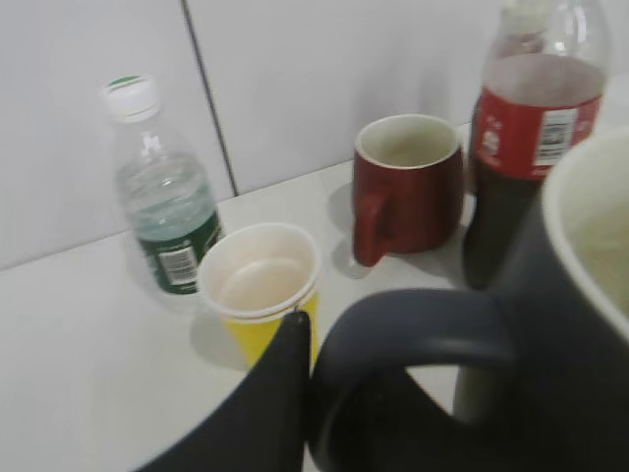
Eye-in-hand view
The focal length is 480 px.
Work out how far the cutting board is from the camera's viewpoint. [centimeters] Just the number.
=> no cutting board in view
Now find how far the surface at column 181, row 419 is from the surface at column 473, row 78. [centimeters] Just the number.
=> 41.5
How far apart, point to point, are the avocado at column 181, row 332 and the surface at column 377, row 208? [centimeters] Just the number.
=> not in the image
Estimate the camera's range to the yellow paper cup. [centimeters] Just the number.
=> 30.3
